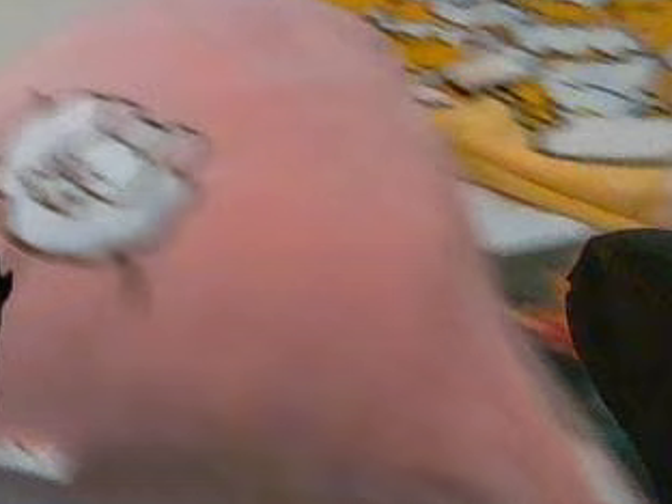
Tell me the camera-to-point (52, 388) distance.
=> I'd estimate 23.7cm.
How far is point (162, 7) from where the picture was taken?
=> Maybe 38.1cm.
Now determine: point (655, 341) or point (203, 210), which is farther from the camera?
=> I'd go with point (203, 210).
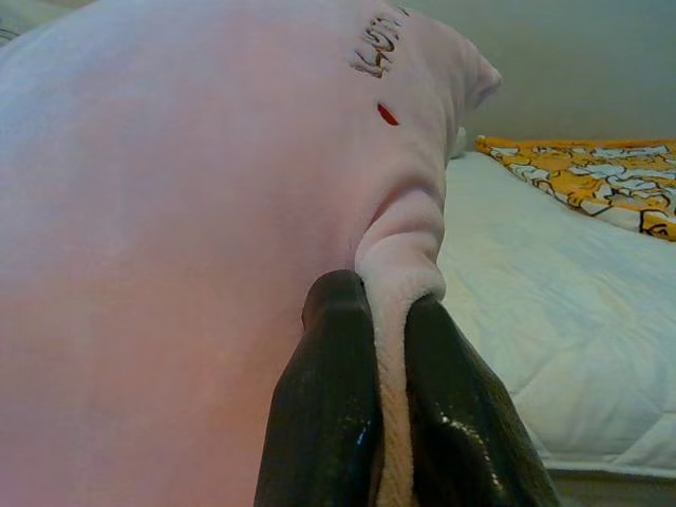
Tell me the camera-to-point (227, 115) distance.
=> I'd estimate 11.5cm.
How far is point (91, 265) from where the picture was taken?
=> Maybe 9.3cm.
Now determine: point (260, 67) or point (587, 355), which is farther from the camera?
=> I'd go with point (587, 355).
